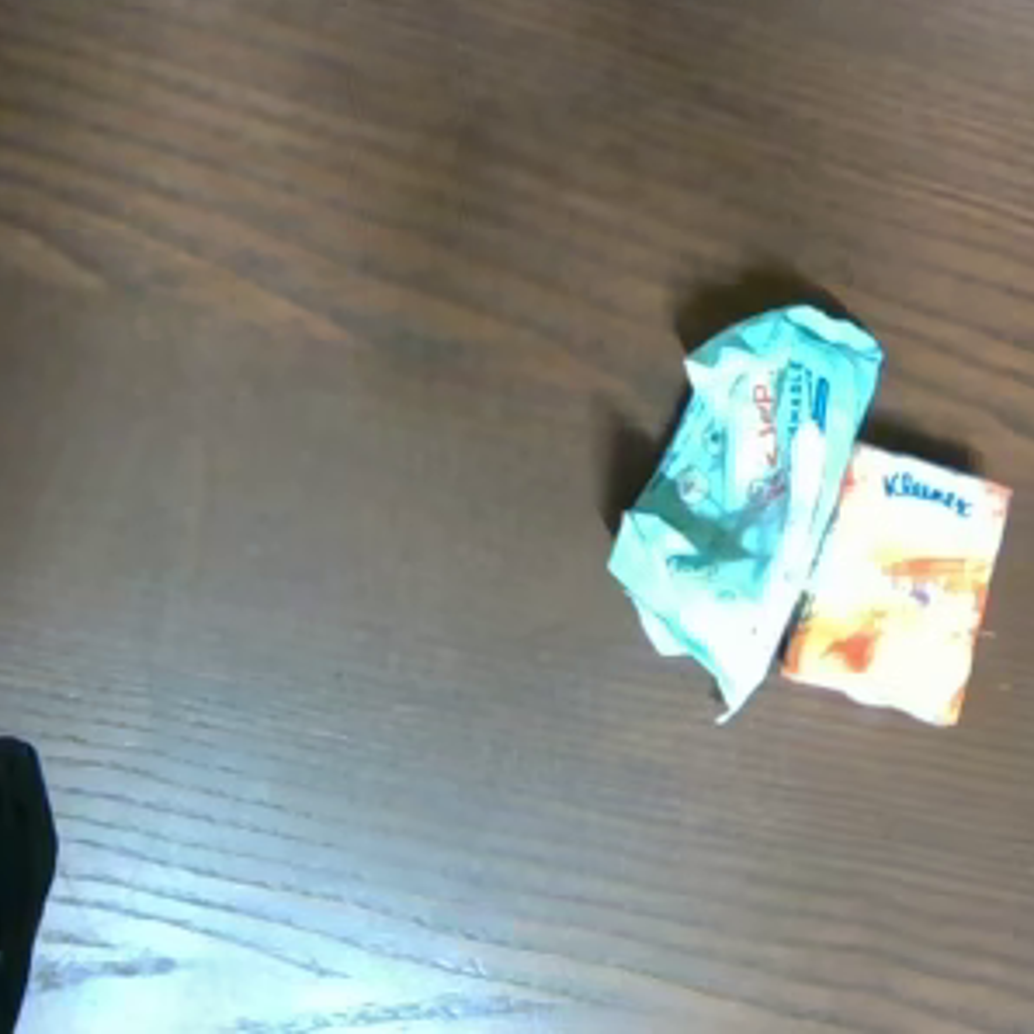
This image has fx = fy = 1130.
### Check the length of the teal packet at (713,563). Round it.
about 11 cm

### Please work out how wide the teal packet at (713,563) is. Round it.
about 5 cm

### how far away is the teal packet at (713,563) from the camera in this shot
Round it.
about 31 cm

